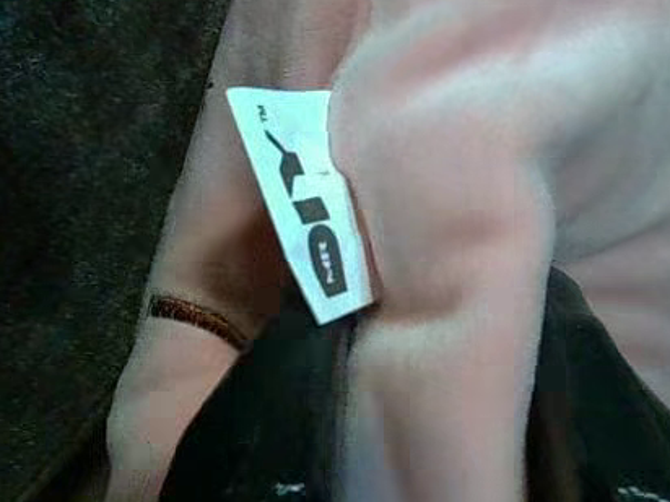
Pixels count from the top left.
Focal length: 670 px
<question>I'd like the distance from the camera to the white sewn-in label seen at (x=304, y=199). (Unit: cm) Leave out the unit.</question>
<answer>8.1</answer>
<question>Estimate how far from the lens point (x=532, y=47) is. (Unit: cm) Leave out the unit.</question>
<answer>8.9</answer>
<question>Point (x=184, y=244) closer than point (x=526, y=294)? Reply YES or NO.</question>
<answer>NO</answer>
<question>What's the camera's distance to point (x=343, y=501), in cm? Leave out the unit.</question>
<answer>7.2</answer>
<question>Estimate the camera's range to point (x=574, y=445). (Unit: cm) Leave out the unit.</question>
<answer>6.0</answer>
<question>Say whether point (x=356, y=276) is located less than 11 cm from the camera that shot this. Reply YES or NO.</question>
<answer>YES</answer>
